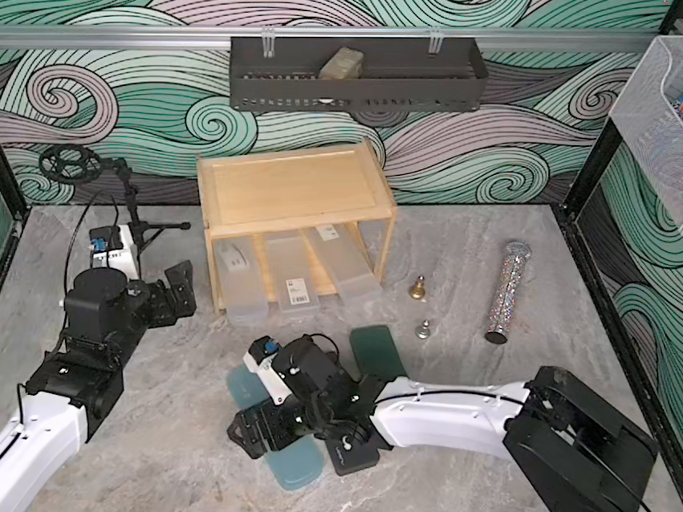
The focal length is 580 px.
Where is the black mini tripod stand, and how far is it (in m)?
(66, 163), 0.950 m
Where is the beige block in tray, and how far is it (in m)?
(344, 63), 0.928 m
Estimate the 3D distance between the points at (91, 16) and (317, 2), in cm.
37.2
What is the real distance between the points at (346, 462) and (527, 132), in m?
0.737
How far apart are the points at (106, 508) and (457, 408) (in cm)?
55.0
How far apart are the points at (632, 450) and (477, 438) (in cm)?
12.4
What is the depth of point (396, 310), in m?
1.073
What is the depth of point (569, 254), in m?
1.171
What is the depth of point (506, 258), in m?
1.124
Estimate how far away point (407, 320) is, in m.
1.054
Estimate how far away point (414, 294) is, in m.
1.092
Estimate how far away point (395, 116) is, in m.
1.120
